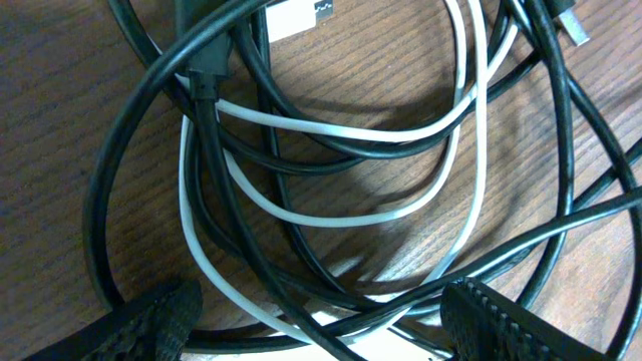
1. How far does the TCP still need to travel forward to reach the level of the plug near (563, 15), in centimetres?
About 6.7 centimetres along the axis.
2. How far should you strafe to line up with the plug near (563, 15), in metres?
Just about 0.092 metres right.
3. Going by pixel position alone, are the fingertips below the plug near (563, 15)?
Yes.
